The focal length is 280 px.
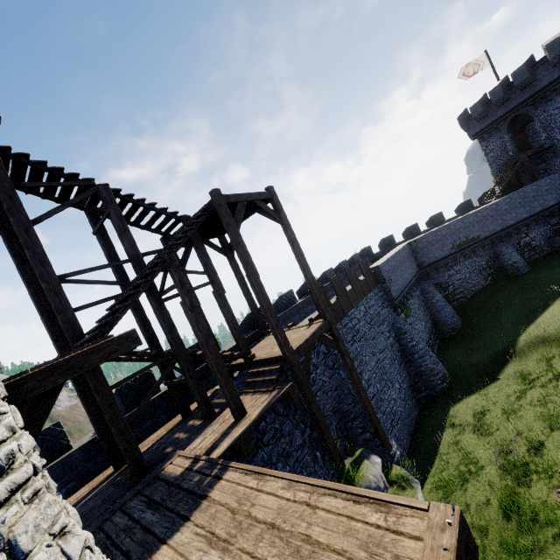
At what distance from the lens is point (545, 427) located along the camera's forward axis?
11031 mm

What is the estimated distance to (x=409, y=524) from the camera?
319 centimetres

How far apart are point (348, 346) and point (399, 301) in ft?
26.5

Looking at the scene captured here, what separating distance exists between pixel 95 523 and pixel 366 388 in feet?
38.3

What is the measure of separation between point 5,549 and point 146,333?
24.5 ft

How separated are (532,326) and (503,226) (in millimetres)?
12293

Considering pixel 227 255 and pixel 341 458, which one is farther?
pixel 227 255

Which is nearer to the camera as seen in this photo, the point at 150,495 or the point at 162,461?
the point at 150,495

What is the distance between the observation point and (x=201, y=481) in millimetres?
5719

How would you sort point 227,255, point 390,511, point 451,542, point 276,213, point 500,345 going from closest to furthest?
point 451,542 < point 390,511 < point 276,213 < point 227,255 < point 500,345

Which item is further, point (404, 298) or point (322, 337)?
point (404, 298)

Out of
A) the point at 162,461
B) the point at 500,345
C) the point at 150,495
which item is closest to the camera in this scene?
the point at 150,495

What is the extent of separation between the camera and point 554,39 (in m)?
22.4

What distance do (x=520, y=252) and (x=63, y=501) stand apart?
3458cm

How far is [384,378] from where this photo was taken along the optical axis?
51.6 ft

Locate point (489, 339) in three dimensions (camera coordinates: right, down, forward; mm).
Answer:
(14431, 4127, 19281)

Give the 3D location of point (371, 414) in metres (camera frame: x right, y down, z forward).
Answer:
(3.80, 5.59, 11.65)

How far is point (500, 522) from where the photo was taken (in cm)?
848

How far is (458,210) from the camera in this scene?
3062 cm

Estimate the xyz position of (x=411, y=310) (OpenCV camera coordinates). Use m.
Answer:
(10.31, 2.36, 21.92)

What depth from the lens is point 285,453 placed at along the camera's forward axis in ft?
26.7

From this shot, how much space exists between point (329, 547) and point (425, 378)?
679 inches

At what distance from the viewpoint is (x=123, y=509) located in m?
6.00
